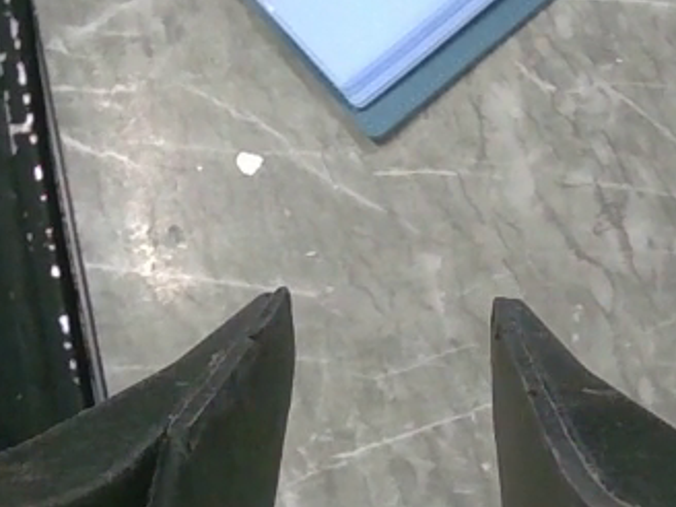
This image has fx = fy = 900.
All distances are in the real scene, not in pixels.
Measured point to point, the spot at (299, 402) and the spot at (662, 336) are 0.135 m apart.
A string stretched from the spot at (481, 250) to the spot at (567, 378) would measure 0.230 m.
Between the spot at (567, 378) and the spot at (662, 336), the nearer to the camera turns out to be the spot at (567, 378).
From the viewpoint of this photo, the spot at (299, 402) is 0.336 m away.
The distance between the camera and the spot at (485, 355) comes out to 0.328 m.
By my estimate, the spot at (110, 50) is 0.370 m from the camera.
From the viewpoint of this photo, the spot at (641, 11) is 0.337 m away.
